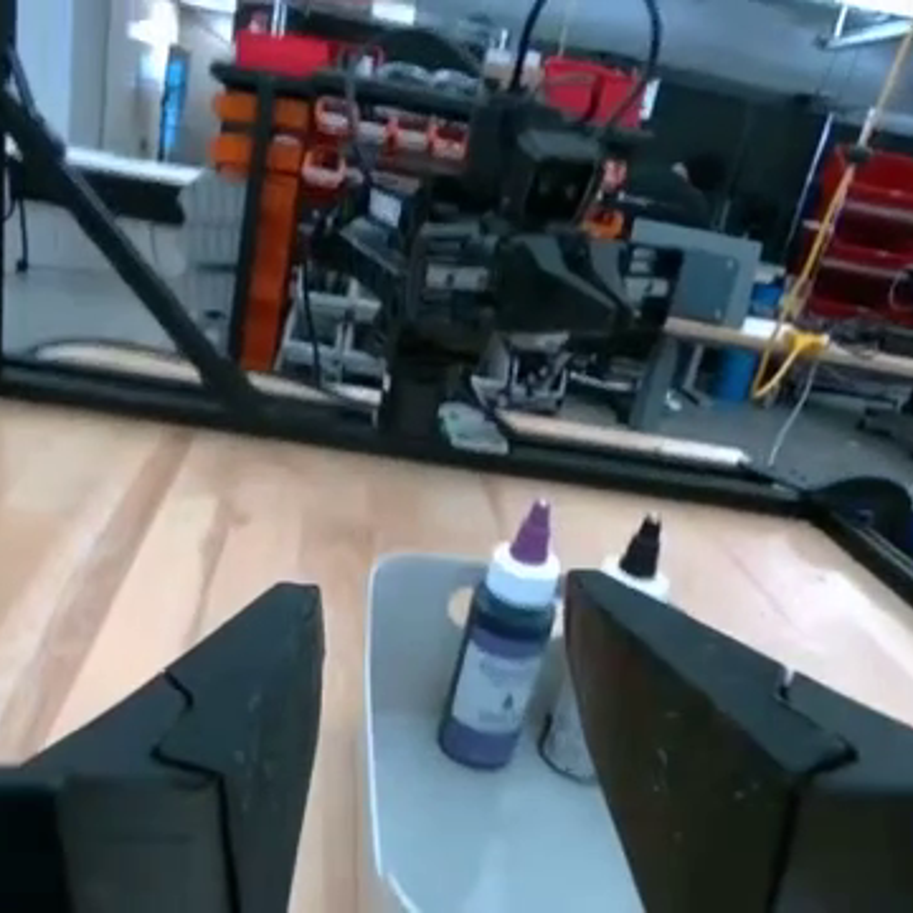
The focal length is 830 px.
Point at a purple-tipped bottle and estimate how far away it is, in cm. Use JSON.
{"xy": [505, 630], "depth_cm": 32.5}
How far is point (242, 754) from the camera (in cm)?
6.5
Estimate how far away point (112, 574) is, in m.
0.45
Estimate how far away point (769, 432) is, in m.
3.44
